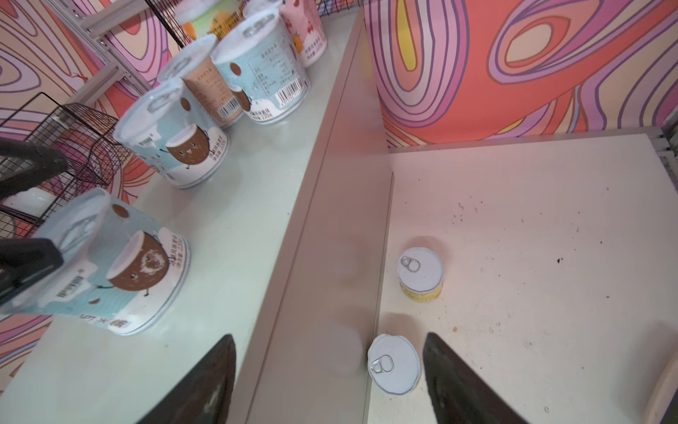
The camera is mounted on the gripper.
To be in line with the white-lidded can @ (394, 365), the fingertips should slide 10 cm to the right.
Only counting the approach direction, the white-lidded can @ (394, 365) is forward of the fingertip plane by 15 cm.
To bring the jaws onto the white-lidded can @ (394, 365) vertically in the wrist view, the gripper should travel 26 cm down.
